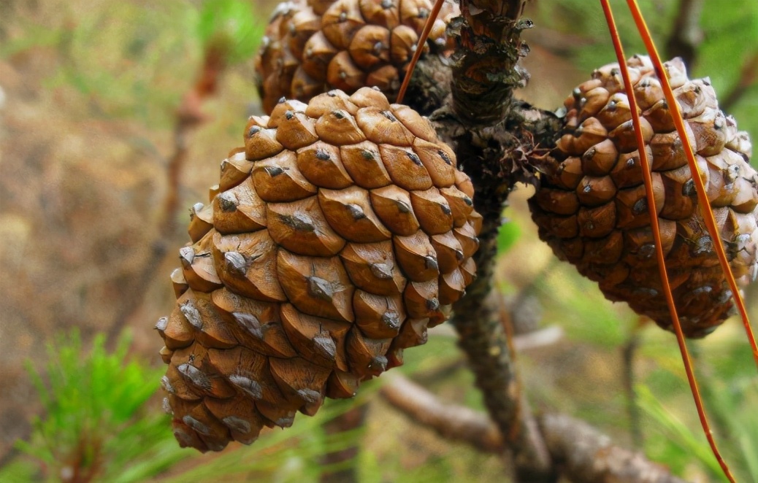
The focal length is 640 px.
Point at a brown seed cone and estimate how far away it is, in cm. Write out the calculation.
Position in the image: (314, 263)
Endpoints: (177, 439), (423, 118)
Span in pixels = √((423 − 177)² + (439 − 118)²) = 404 px
Real span ≈ 8.4 cm
Depth = focal length × real span ÷ span in pixels = 640 × 8.4 ÷ 404 = 13.3 cm
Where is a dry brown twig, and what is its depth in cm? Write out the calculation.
Position in the image: (173, 177)
Endpoints: (114, 343), (216, 45)
Span in pixels = √((216 − 114)² + (343 − 45)²) = 315 px
Real span ≈ 16.7 cm
Depth = focal length × real span ÷ span in pixels = 640 × 16.7 ÷ 315 = 33.9 cm
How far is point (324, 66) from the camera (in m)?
0.159
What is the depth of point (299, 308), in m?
0.130
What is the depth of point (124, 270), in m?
0.406
